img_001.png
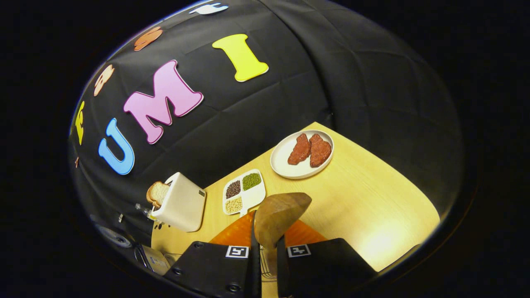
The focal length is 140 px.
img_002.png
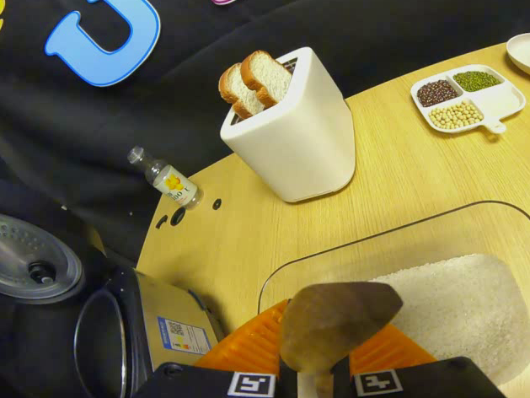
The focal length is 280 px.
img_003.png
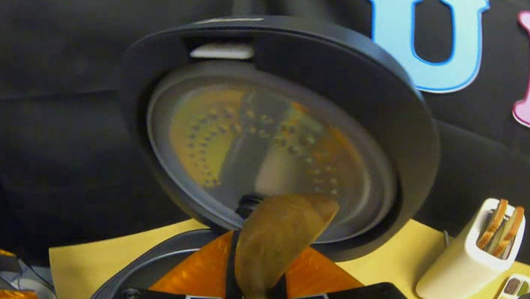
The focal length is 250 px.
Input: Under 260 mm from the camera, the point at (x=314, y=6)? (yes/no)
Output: no
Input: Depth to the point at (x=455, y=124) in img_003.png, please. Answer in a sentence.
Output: The camera sees the point at (x=455, y=124) in img_003.png at a depth of 470 mm.
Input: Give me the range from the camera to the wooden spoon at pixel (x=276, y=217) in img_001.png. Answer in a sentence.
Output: From where the picture was taken, the wooden spoon at pixel (x=276, y=217) in img_001.png is about 75 mm away.
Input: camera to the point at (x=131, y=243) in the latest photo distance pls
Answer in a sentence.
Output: The point at (x=131, y=243) in the latest photo has a depth from the camera of 434 mm.
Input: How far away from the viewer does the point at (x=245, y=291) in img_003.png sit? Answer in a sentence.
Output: From the look of it, the point at (x=245, y=291) in img_003.png is 86 mm from the camera.
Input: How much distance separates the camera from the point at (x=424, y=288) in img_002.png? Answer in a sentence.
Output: From the lens, the point at (x=424, y=288) in img_002.png is about 192 mm away.
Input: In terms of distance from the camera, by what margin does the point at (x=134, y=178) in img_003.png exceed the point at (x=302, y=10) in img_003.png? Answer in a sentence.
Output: The range offset of the point at (x=134, y=178) in img_003.png beyond the point at (x=302, y=10) in img_003.png is 161 mm.
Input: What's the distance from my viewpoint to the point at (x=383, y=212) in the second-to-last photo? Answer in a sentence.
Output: Seen from the camera, the point at (x=383, y=212) in the second-to-last photo lies at a depth of 317 mm.
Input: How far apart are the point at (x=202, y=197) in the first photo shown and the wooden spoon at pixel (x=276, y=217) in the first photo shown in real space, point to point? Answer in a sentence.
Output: The Euclidean distance from the point at (x=202, y=197) in the first photo shown to the wooden spoon at pixel (x=276, y=217) in the first photo shown measures 505 mm.
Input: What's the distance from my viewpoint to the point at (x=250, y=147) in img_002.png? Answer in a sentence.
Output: Along the camera's viewing axis, the point at (x=250, y=147) in img_002.png is 331 mm out.
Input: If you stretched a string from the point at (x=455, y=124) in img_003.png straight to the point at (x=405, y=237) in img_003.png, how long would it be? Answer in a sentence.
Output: A string stretched from the point at (x=455, y=124) in img_003.png to the point at (x=405, y=237) in img_003.png would measure 344 mm.
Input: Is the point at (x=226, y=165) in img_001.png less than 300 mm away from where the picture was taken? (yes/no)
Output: no
